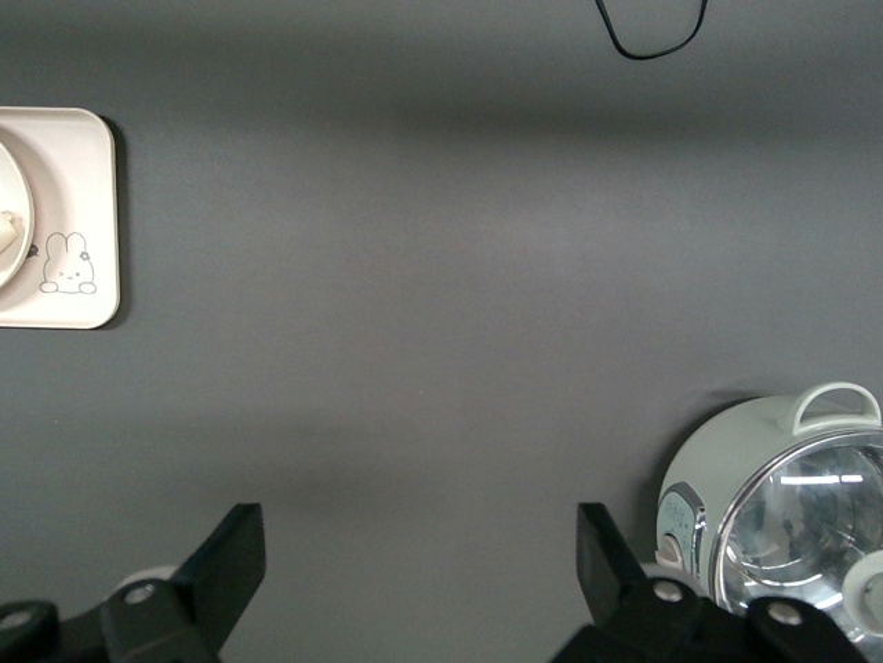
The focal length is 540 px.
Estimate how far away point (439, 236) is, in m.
0.545
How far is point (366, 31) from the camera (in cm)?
52.8
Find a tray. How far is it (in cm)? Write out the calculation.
Position in the image: (69, 180)
Endpoints: (60, 109), (60, 328)
Size in pixels = 328 - 109 = 219 px
True size ≈ 22.3 cm
Depth = focal length · true size / size in pixels = 540 · 22.3 / 219 = 55.0 cm
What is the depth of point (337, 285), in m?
0.552
